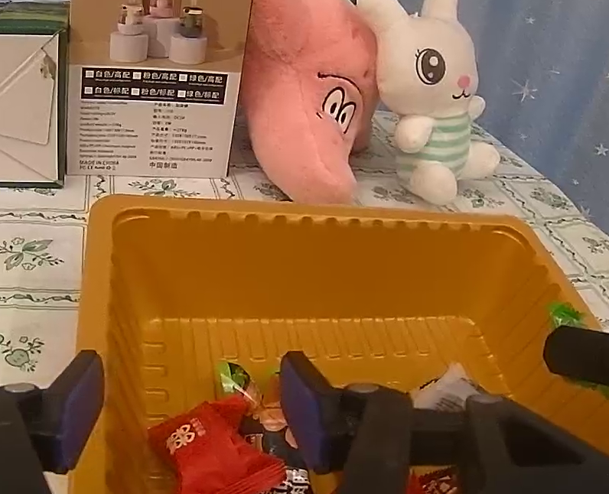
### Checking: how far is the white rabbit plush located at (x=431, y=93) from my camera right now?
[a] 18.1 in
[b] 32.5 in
[a]

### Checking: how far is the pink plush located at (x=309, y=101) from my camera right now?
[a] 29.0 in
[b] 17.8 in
[b]

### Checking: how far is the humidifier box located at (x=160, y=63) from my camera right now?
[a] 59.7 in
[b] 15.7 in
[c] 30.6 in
[b]

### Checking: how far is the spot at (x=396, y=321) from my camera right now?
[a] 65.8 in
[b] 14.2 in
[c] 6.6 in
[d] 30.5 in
[b]

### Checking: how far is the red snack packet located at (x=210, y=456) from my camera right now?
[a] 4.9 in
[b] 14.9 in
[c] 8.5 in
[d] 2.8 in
[c]

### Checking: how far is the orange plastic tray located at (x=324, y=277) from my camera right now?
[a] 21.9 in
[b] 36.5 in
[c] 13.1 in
[c]

